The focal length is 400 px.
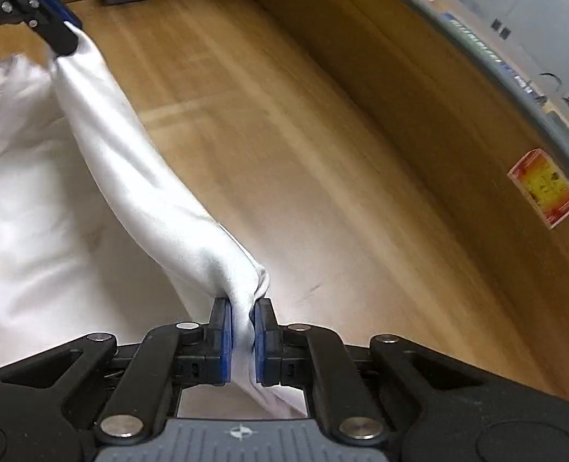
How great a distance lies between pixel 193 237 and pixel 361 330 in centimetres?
14.6

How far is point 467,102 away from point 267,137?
171mm

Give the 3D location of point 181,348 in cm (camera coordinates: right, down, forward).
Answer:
(-2.3, 2.6, 8.7)

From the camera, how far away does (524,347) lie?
0.290 meters

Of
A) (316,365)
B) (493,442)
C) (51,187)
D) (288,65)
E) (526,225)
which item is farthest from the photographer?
(288,65)

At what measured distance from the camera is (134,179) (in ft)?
0.547

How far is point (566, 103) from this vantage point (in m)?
0.243

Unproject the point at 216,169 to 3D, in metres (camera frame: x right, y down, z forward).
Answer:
(-0.048, -0.044, 0.286)

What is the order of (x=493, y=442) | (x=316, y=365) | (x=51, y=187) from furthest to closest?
(x=51, y=187), (x=316, y=365), (x=493, y=442)

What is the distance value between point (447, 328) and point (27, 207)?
11.98 inches

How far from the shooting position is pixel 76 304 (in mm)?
210

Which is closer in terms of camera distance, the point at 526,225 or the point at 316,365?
the point at 316,365

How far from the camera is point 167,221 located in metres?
0.156

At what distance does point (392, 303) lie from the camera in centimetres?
27.3

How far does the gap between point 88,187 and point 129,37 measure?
181mm

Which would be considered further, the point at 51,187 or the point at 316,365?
the point at 51,187

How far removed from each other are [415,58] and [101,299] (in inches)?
12.35

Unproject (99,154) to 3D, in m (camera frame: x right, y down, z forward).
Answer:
(-0.084, -0.035, 0.171)

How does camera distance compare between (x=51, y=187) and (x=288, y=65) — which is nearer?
(x=51, y=187)

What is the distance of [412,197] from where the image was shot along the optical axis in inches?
12.98

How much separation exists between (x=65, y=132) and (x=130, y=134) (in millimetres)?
131

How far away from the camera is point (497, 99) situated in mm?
282

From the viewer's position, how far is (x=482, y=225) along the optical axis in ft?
1.083
